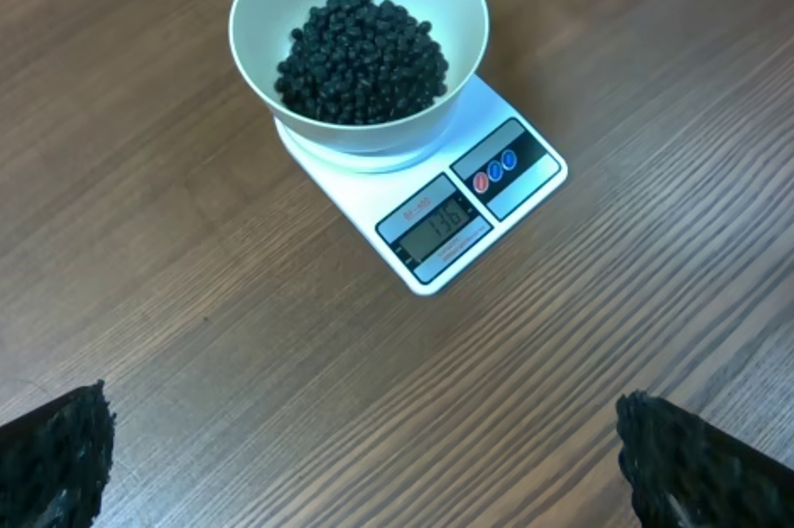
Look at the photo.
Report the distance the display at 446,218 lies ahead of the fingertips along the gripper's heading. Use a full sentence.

The along-axis distance from the fingertips to the display at 446,218 works out to 28.3 cm.

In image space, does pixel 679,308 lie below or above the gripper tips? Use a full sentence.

In the image, pixel 679,308 is above the gripper tips.

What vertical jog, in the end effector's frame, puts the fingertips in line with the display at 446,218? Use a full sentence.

For the arm to point straight at the display at 446,218, its up/down shift in the tool frame is 9.5 cm down.

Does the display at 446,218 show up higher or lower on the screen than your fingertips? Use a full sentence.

In the photo, the display at 446,218 appears higher than the fingertips.

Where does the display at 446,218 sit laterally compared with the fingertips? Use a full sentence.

The left/right displacement of the display at 446,218 relative to the tool tip is 4.8 cm to the right.

